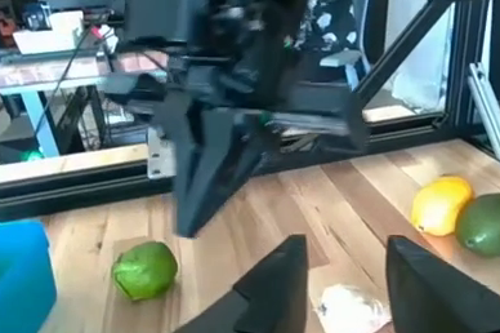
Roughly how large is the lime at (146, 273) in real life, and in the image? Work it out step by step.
True span ≈ 4.8 cm
Endpoints: (133, 246), (158, 297)
Span in pixels = √((158 - 133)² + (297 - 246)²) = 57 px
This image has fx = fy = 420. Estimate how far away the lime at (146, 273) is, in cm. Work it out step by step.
Distance from the camera = focal length · true span / span in pixels = 420 · 4.8 / 57 = 35.4 cm
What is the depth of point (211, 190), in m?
0.25
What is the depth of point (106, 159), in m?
0.60
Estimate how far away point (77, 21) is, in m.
1.91
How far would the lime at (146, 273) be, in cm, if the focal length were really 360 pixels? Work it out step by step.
Distance from the camera = focal length · true span / span in pixels = 360 · 4.8 / 57 = 30.3 cm
